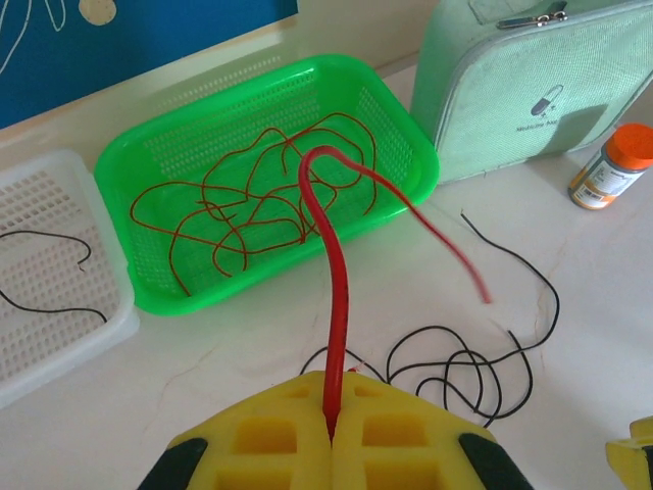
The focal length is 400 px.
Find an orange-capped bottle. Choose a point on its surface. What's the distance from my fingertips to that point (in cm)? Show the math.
Where the fingertips would meet: pixel (333, 393), depth ≈ 9.4 cm
Orange-capped bottle: pixel (624, 157), depth ≈ 43.5 cm
Forward = object depth - fingertip depth = 43.5 - 9.4 = 34.1 cm
Right of the fingertips ≈ 32.5 cm
Down from the fingertips ≈ -13.0 cm
Total distance = sqrt(forward^2 + right^2 + down^2) = sqrt(34.1^2 + 32.5^2 + (-13.0)^2) = 48.9 cm
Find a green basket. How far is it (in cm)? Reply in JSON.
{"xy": [178, 145], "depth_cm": 53.8}
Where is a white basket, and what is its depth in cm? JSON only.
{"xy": [48, 194], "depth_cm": 51.2}
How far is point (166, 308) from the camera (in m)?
0.398
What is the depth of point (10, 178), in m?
0.478
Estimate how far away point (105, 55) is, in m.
0.469
